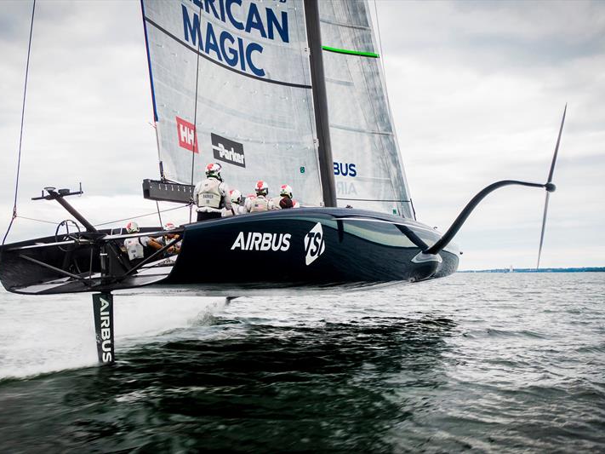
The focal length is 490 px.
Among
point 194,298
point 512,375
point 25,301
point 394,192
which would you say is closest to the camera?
point 512,375

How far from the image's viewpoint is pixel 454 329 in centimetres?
1006

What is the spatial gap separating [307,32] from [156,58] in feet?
8.75

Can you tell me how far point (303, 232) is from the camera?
17.4ft

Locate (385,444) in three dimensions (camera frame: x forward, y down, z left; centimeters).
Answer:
(346, 153, -59)

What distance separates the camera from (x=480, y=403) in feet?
14.5

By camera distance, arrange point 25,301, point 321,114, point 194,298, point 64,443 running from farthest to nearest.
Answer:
point 25,301 > point 194,298 > point 321,114 > point 64,443

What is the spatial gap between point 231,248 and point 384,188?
5.54m

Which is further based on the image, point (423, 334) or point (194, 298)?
point (194, 298)

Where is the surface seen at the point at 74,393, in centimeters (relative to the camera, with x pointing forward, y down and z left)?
(490, 168, 231)

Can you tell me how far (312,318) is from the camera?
12.8 meters

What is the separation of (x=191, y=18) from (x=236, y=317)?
7752mm

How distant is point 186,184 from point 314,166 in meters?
2.22

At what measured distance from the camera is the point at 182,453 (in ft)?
10.8

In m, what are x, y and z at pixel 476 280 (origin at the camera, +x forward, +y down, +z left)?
(73.29, 7.98, -25.82)

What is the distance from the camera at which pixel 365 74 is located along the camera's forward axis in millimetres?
10145

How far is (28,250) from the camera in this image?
667 cm

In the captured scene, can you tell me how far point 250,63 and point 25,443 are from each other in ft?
22.1

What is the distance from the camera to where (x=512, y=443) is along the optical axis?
3482 millimetres

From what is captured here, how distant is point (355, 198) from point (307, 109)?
2029 millimetres

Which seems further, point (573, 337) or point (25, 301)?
point (25, 301)

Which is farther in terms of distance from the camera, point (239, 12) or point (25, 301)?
point (25, 301)

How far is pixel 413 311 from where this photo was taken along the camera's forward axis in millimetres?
15621
